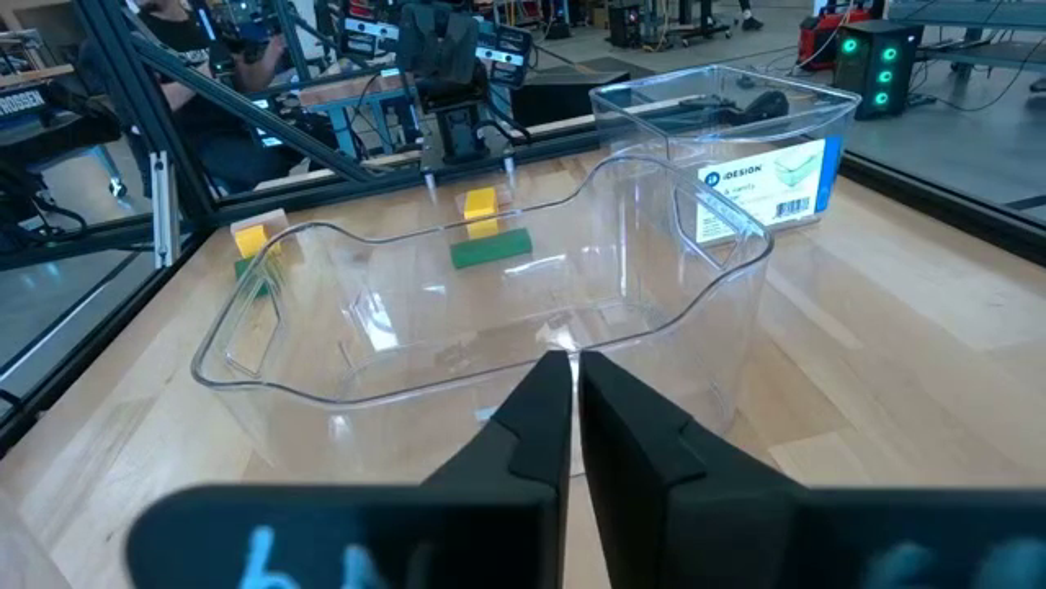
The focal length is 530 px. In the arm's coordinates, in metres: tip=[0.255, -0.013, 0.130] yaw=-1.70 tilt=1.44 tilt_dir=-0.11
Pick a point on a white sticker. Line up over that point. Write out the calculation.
White sticker: pixel (755, 174)
Going straight down, the gripper lands: below the image
Offset right in the image ≈ 0.162 m
Offset up in the image ≈ 0.319 m
Image right, in the arm's axes = (cos(yaw), sin(yaw)) = (cos(-1.70), sin(-1.70)) = (-0.129, -0.992)
Image up, in the arm's axes = (-sin(yaw), cos(yaw)) = (0.992, -0.129)
Move = offset right × image right + offset up × image up = 0.162 × (-0.129, -0.992) + 0.319 × (0.992, -0.129) = (0.296, -0.202) m
Goal = tip + move = (0.255, -0.013) + (0.296, -0.202) = (0.551, -0.215) m
Distance to move = √(0.296² + (-0.202)²) = 0.358 m
Lined up before the move (within 0.02 m)? 0.358 ≥ 0.02, so no
